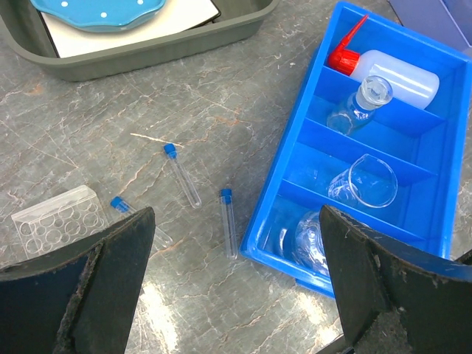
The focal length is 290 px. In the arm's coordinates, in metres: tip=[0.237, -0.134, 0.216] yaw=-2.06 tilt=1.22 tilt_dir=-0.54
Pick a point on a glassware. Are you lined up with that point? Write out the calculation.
Glassware: at (364, 181)
Spot straight below the gripper: (216, 250)
Gap right in the picture ≈ 0.195 m
Gap up in the picture ≈ 0.091 m
Picture right, in the arm's axes = (cos(yaw), sin(yaw)) = (cos(-2.06), sin(-2.06)) = (-0.470, -0.883)
Picture up, in the arm's axes = (-sin(yaw), cos(yaw)) = (0.883, -0.470)
Move = gap right × picture right + gap up × picture up = 0.195 × (-0.470, -0.883) + 0.091 × (0.883, -0.470) = (-0.011, -0.215) m
Target = tip + move = (0.237, -0.134) + (-0.011, -0.215) = (0.226, -0.349) m
Length of the move = √((-0.011)² + (-0.215)²) = 0.215 m
Lined up (within 0.02 m)? 0.215 ≥ 0.02, so no
